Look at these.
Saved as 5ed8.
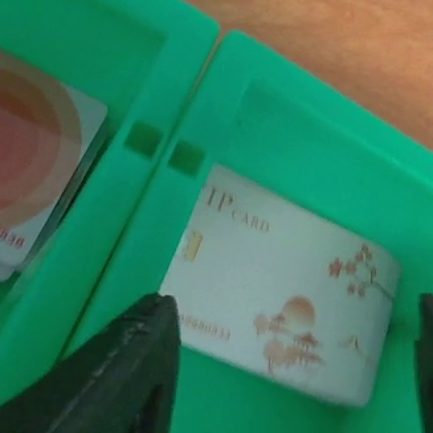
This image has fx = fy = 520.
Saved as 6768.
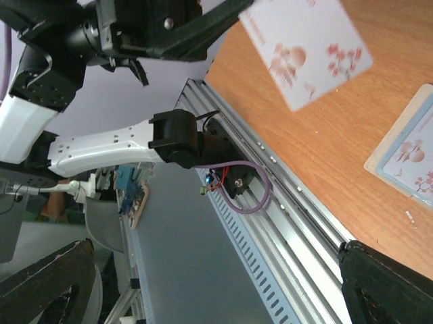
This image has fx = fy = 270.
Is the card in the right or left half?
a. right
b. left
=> a
